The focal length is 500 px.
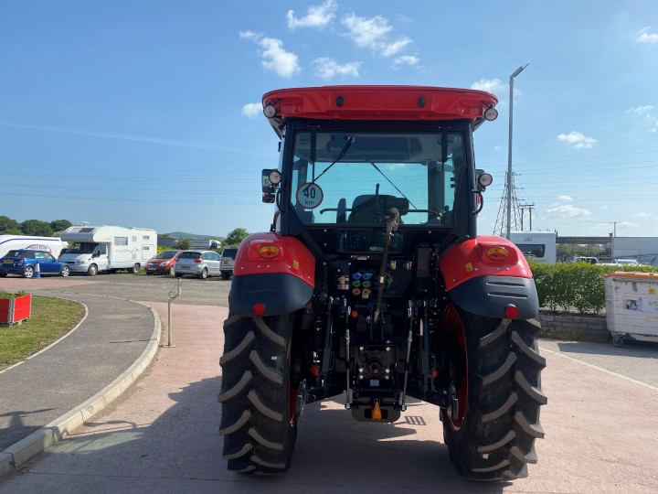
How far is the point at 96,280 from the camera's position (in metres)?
26.0

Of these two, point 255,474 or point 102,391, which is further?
point 102,391

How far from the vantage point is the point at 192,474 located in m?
3.96

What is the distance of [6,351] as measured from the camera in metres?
7.87

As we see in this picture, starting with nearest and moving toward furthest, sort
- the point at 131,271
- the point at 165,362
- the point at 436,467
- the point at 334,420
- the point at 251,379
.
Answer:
the point at 251,379 < the point at 436,467 < the point at 334,420 < the point at 165,362 < the point at 131,271

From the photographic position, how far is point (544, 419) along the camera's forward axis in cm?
549

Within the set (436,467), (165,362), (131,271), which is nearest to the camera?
(436,467)

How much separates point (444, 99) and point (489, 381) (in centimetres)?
213

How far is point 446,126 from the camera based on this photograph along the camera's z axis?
4078 millimetres

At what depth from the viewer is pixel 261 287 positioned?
3459 millimetres

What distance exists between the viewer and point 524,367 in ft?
11.3

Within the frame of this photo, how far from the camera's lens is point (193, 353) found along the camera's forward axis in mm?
8984

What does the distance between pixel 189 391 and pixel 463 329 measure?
421 centimetres

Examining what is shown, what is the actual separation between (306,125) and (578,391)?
5431 millimetres

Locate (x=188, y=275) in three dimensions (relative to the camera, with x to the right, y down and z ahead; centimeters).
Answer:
(-836, 171, 2972)

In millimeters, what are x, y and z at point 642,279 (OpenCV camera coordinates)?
(6607, 683, 10500)

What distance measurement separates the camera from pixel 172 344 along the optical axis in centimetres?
970

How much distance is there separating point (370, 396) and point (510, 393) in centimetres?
99

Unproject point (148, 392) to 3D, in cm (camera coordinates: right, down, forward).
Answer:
(-231, 187, 640)

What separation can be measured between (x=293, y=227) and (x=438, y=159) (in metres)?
1.32

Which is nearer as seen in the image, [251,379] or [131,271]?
[251,379]

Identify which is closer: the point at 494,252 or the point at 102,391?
the point at 494,252

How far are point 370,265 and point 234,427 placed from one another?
1652mm
